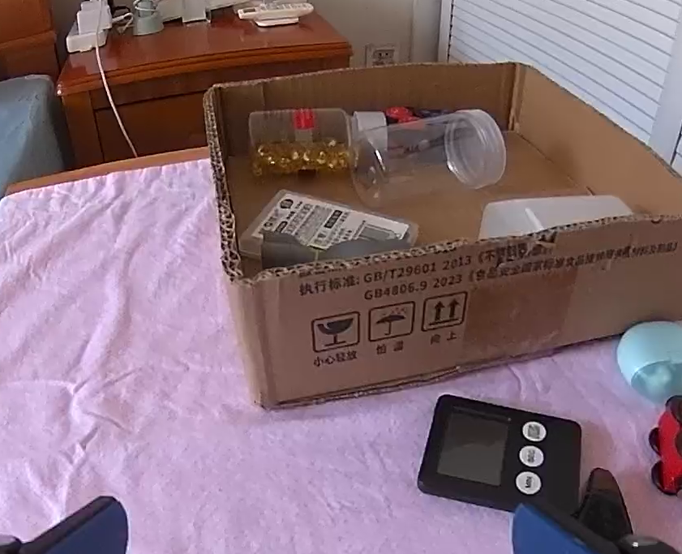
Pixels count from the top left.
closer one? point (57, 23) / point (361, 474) Point (361, 474) is closer.
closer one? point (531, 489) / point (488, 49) Point (531, 489) is closer.
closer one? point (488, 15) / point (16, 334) Point (16, 334) is closer.
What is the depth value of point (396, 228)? Roughly 34.0 cm from the viewpoint.
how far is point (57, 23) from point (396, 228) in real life Around 105.8 cm, point to point.
